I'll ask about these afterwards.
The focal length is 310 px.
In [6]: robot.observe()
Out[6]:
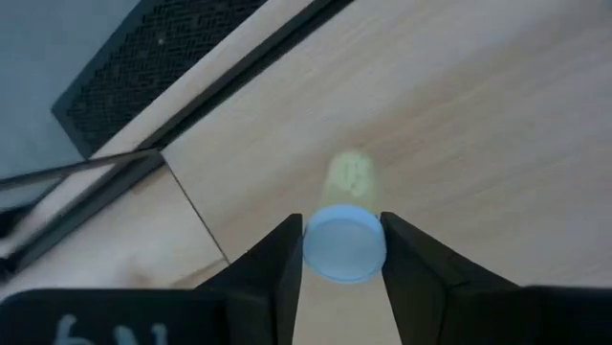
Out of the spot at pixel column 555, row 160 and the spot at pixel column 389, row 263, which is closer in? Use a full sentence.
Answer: Weighing the spot at pixel column 555, row 160 against the spot at pixel column 389, row 263 for camera distance, the nearer is the spot at pixel column 389, row 263.
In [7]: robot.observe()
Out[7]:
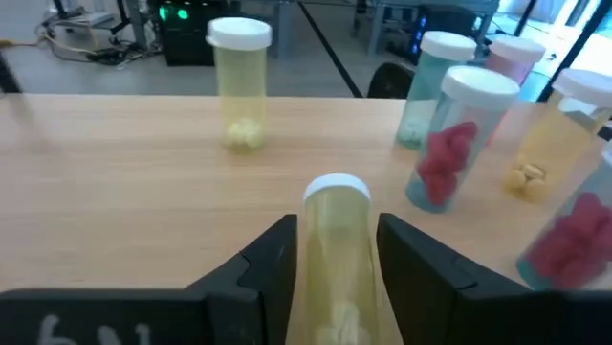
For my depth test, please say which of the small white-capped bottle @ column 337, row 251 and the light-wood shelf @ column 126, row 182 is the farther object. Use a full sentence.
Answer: Checking the small white-capped bottle @ column 337, row 251 against the light-wood shelf @ column 126, row 182, the farther from the camera turns out to be the light-wood shelf.
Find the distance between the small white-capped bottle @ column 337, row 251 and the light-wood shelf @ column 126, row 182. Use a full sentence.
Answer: Between the small white-capped bottle @ column 337, row 251 and the light-wood shelf @ column 126, row 182, the distance is 11.1 centimetres.
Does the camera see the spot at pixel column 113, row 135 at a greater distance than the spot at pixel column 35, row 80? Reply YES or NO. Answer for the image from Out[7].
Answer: NO
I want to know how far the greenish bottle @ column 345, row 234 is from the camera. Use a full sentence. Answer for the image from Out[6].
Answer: The camera sees the greenish bottle @ column 345, row 234 at a depth of 9.3 centimetres.
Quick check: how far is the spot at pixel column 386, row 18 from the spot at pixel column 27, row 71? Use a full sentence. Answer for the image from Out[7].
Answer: From the spot at pixel column 386, row 18 to the spot at pixel column 27, row 71 it is 287.9 centimetres.
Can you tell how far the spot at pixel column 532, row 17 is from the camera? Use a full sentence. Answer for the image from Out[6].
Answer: From the look of it, the spot at pixel column 532, row 17 is 12.4 centimetres from the camera.
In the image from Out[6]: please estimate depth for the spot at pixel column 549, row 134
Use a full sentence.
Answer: The camera's distance to the spot at pixel column 549, row 134 comes out to 13.3 centimetres.
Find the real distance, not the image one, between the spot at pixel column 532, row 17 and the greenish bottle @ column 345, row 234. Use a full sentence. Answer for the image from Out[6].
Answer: Measured point to point, the spot at pixel column 532, row 17 and the greenish bottle @ column 345, row 234 are 11.8 centimetres apart.
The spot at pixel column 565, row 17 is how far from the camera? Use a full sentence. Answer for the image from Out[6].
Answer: Along the camera's viewing axis, the spot at pixel column 565, row 17 is 12.1 centimetres out.
